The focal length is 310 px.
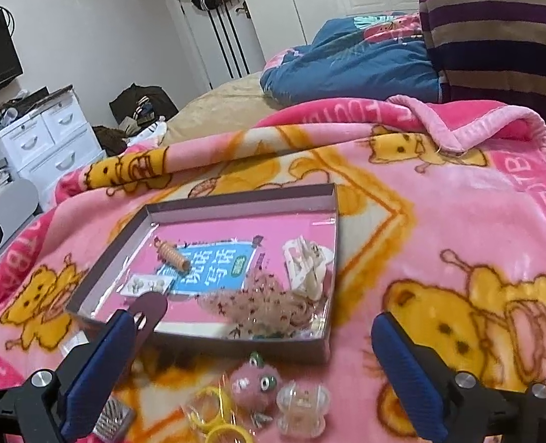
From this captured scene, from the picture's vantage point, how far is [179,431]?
203 mm

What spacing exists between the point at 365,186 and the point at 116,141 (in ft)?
5.33

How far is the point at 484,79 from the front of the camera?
0.43 meters

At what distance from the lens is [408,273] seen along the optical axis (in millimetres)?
285

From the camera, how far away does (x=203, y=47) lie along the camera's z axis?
3.00 meters

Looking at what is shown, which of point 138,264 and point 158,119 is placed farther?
point 158,119

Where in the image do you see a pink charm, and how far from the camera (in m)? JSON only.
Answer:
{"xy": [252, 382], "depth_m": 0.203}

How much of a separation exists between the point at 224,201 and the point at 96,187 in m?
0.35

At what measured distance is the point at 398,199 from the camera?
38.0 cm

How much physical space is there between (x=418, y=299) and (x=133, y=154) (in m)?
0.58

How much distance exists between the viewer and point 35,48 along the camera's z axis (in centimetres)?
129.9

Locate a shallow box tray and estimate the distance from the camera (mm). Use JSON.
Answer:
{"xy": [235, 199], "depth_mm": 433}

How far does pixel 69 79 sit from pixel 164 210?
1.96 meters

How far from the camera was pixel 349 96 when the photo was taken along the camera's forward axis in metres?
0.61

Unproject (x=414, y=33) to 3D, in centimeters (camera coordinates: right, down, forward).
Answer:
(31.9, -41.7, 53.5)

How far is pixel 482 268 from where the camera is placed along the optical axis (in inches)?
10.11

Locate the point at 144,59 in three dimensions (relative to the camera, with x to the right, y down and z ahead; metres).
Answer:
(-1.174, -1.531, 2.405)

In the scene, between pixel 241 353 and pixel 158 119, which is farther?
pixel 158 119

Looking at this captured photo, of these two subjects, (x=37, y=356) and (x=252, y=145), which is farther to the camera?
(x=252, y=145)

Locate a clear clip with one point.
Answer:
[303, 408]
